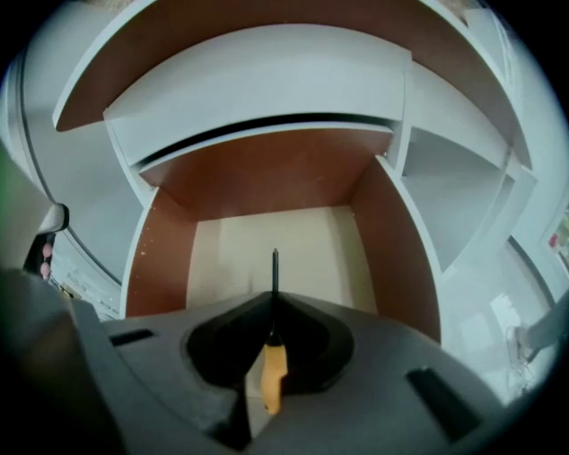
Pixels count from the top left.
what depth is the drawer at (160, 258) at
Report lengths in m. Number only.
0.133
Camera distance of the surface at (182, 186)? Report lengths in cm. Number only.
14.7
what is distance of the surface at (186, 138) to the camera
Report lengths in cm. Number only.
9.2
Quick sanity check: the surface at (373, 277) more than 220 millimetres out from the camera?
No.
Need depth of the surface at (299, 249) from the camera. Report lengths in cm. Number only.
19.5
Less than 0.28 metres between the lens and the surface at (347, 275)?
Yes.
